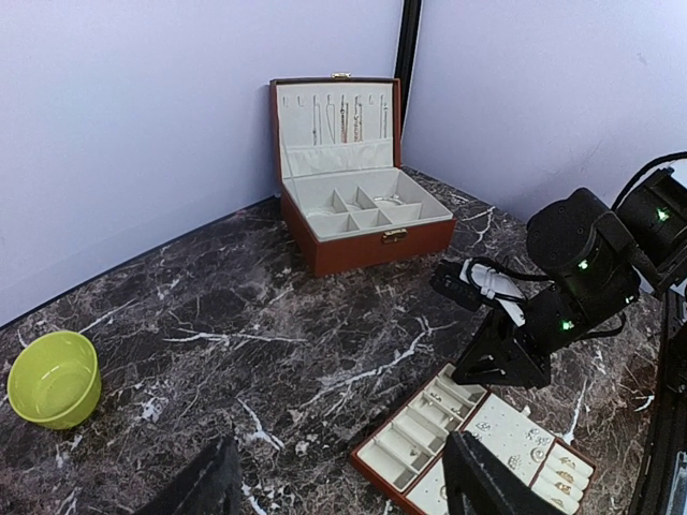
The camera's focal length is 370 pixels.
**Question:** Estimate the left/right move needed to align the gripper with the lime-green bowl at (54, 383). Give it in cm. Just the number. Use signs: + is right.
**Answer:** -31.5

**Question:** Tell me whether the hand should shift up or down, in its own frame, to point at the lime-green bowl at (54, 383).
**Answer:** down

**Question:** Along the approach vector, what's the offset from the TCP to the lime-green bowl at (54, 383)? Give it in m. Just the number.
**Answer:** 0.164

